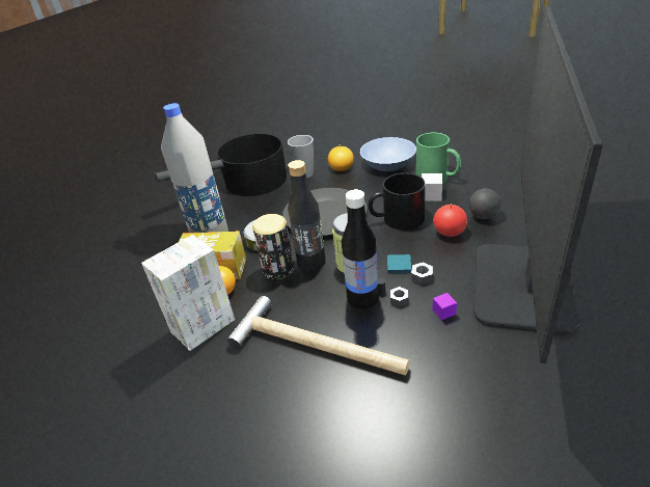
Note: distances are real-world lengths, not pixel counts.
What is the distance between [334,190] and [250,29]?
1742 mm

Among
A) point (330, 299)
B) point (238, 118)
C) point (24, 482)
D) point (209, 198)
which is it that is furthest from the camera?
point (238, 118)

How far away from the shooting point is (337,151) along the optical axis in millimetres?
1297

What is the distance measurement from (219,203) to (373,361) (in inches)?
20.56

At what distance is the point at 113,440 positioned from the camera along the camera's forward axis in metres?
0.758

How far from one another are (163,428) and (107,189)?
0.839 meters

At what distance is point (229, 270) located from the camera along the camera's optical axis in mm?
979

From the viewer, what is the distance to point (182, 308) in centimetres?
83.4

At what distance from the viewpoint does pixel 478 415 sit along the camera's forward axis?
0.728 metres

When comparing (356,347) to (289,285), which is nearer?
(356,347)

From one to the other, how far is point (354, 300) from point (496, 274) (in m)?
0.276

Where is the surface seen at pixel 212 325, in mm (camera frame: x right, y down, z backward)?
(-203, 148, -898)

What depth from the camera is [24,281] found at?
109.4 centimetres

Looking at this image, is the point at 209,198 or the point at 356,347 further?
the point at 209,198

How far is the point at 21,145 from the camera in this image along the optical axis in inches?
66.79

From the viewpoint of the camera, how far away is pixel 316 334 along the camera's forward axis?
0.850 m

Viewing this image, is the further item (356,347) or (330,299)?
(330,299)

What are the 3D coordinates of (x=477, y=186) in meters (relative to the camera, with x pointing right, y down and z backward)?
(0.369, -0.138, -1.209)

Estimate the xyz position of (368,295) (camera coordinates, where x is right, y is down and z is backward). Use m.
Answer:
(0.078, 0.094, -0.903)

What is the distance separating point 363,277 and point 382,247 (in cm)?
19.9

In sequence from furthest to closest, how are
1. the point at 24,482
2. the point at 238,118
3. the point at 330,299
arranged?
the point at 238,118, the point at 330,299, the point at 24,482

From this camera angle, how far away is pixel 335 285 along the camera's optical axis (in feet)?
3.222

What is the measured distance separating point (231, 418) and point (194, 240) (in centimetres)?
30.0
